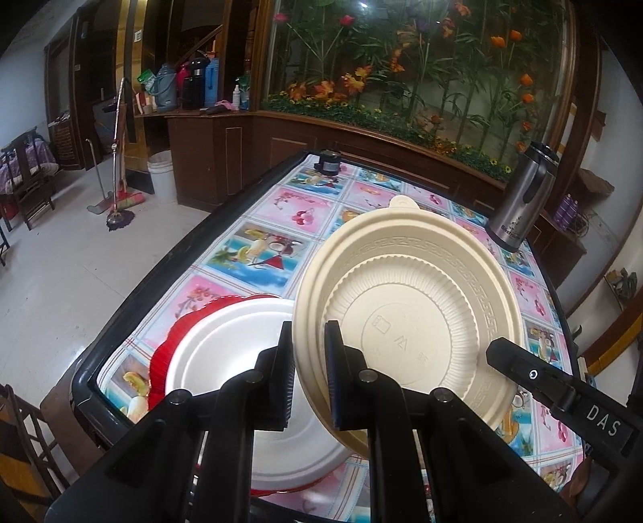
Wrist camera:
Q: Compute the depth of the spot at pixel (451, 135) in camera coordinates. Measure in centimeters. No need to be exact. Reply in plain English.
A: From where the picture was taken, the spot at pixel (451, 135) is about 110 cm away.
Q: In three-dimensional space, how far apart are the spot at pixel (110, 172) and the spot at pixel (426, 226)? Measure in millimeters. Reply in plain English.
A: The distance separating the spot at pixel (110, 172) and the spot at pixel (426, 226) is roughly 3287 mm.
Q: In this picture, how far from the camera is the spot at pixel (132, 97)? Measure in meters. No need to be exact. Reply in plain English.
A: The spot at pixel (132, 97) appears at a camera distance of 1.23 m.
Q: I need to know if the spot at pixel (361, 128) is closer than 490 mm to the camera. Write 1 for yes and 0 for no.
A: 0
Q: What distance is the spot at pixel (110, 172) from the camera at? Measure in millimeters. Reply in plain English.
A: The distance from the camera to the spot at pixel (110, 172) is 2087 mm.
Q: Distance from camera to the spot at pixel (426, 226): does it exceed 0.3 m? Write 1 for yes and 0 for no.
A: 0
